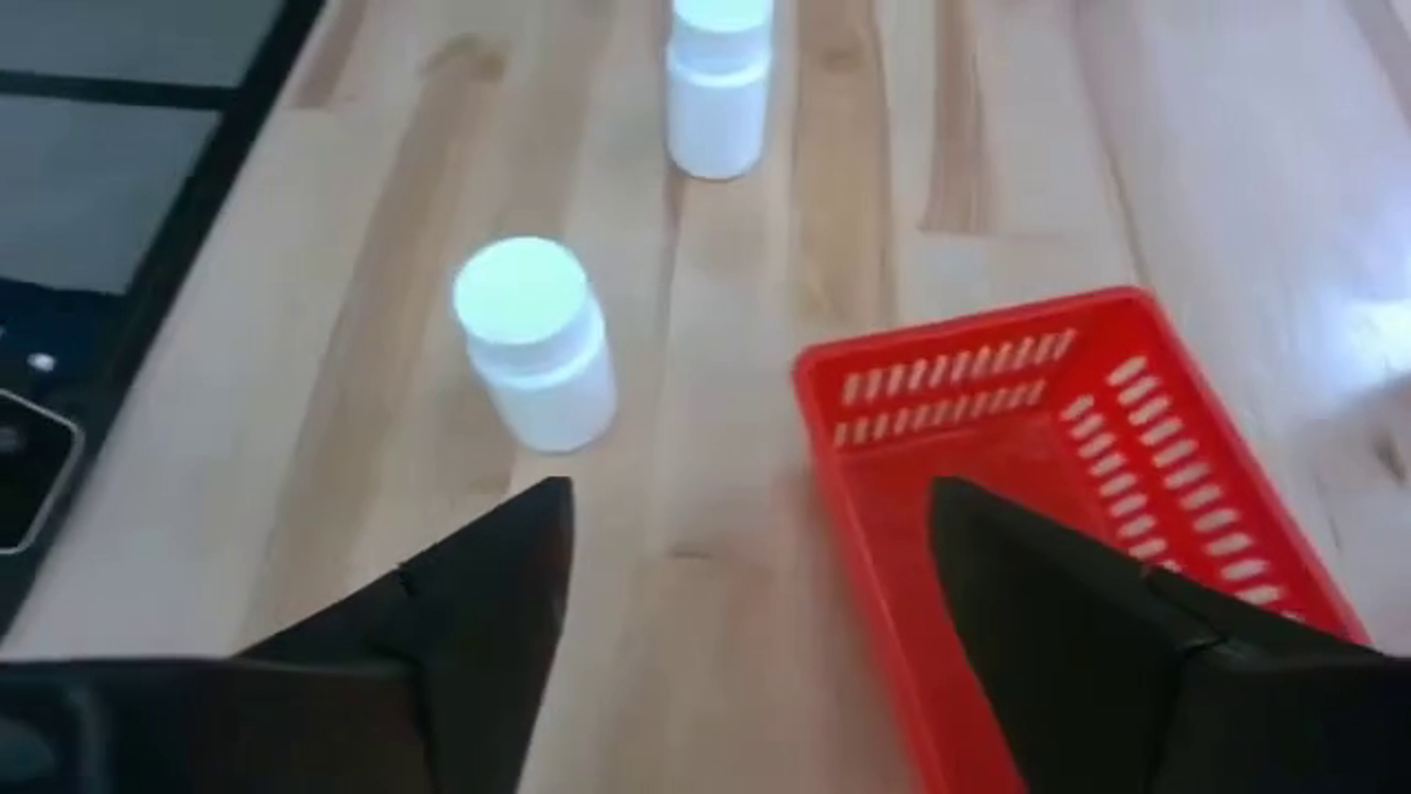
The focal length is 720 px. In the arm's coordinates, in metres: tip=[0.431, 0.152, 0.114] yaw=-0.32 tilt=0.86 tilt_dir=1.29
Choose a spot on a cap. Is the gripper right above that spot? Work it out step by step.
Cap: at (521, 294)
Where the gripper would land: (751, 651)
Gap right in the picture: about -0.060 m
Gap up in the picture: about 0.078 m
Picture right, in the arm's axes = (cos(yaw), sin(yaw)) = (cos(-0.32), sin(-0.32)) = (0.949, -0.315)
Picture up, in the arm's axes = (-sin(yaw), cos(yaw)) = (0.315, 0.949)
Move = gap right * picture right + gap up * picture up = -0.060 * (0.949, -0.315) + 0.078 * (0.315, 0.949) = (-0.032, 0.093) m
Target = tip + move = (0.431, 0.152) + (-0.032, 0.093) = (0.399, 0.245) m
Length of the move = sqrt((-0.032)^2 + 0.093^2) = 0.098 m
Lined up (within 0.02 m)? 0.098 >= 0.02, so no
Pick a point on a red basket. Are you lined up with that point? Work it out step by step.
Red basket: at (1046, 398)
Where the gripper would land: (751, 651)
Gap right in the picture: about 0.104 m
Gap up in the picture: about 0.082 m
Picture right, in the arm's axes = (cos(yaw), sin(yaw)) = (cos(-0.32), sin(-0.32)) = (0.949, -0.315)
Picture up, in the arm's axes = (-sin(yaw), cos(yaw)) = (0.315, 0.949)
Move = gap right * picture right + gap up * picture up = 0.104 * (0.949, -0.315) + 0.082 * (0.315, 0.949) = (0.125, 0.045) m
Target = tip + move = (0.431, 0.152) + (0.125, 0.045) = (0.556, 0.197) m
Length of the move = sqrt(0.125^2 + 0.045^2) = 0.133 m
Lined up (within 0.02 m)? 0.133 >= 0.02, so no
